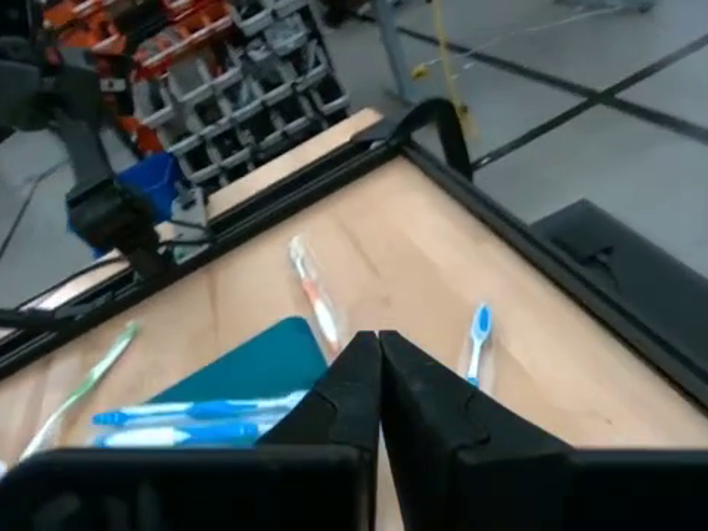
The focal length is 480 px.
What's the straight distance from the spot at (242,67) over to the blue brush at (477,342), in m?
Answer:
2.004 metres
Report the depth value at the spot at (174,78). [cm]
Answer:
202.3 centimetres
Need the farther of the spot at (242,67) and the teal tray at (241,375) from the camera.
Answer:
The spot at (242,67)
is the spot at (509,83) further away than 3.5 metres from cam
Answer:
No
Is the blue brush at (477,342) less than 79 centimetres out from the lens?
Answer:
Yes
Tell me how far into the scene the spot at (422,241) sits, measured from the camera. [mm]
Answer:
511 millimetres
